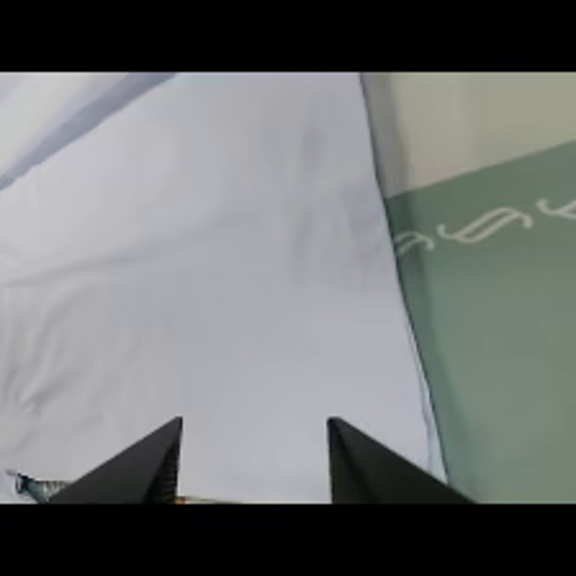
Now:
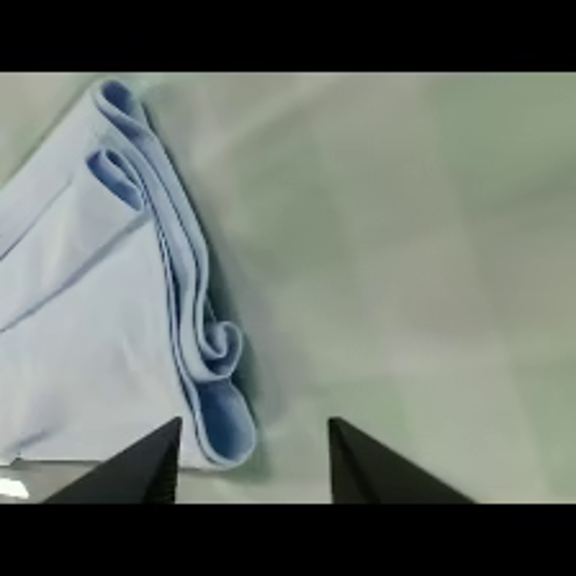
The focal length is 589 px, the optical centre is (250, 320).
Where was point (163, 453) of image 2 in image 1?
on the gripper
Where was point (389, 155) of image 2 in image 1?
out of view
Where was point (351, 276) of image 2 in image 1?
out of view
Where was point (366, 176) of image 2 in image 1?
out of view
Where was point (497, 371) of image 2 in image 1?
out of view
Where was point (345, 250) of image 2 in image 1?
out of view
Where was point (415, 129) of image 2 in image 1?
out of view
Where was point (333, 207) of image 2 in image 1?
out of view
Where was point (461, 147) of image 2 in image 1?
out of view
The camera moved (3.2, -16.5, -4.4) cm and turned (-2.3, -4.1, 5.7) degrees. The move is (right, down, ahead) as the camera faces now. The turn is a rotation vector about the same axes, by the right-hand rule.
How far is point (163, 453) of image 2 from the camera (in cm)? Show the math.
Same point in image 1: it moves with the camera, so can't triangulate
Depth by eye ≈ 16.4 cm
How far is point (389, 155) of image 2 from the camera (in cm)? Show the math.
Same point in image 1: out of view, so can't triangulate
Depth by eye ≈ 19.0 cm
